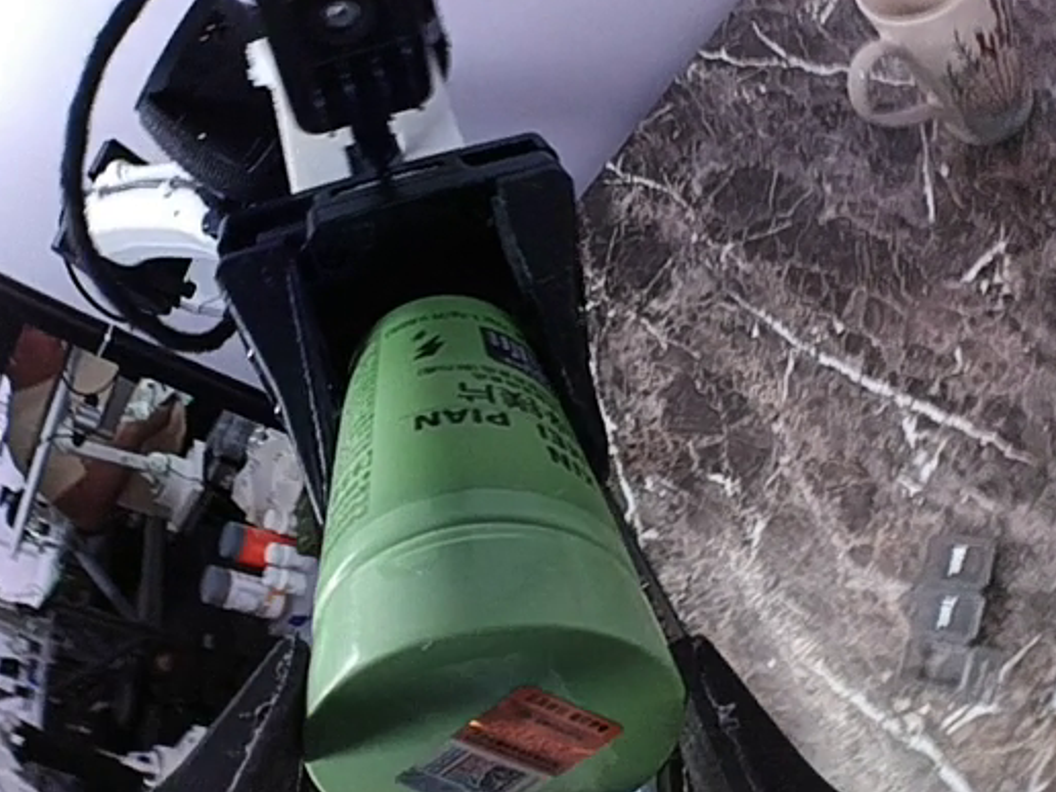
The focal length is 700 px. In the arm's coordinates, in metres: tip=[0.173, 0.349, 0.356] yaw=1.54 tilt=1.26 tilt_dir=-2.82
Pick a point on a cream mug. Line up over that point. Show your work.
Cream mug: pixel (962, 52)
Where the gripper would land: (978, 680)
Gap right in the image ~ 0.143 m (as if seen from straight overhead; perspective puts the point's pixel left of the landing spot)
Gap up in the image ~ 0.310 m
Image right, in the arm's axes = (cos(yaw), sin(yaw)) = (cos(1.54), sin(1.54)) = (0.031, 1.000)
Image up, in the arm's axes = (-sin(yaw), cos(yaw)) = (-1.000, 0.031)
Move = gap right * image right + gap up * image up = 0.143 * (0.031, 1.000) + 0.310 * (-1.000, 0.031) = (-0.306, 0.153) m
Goal = tip + move = (0.173, 0.349) + (-0.306, 0.153) = (-0.133, 0.502) m
Distance to move = sqrt((-0.306)**2 + 0.153**2) = 0.342 m
Lined up before moving (within 0.02 m)? 0.342 >= 0.02, so no
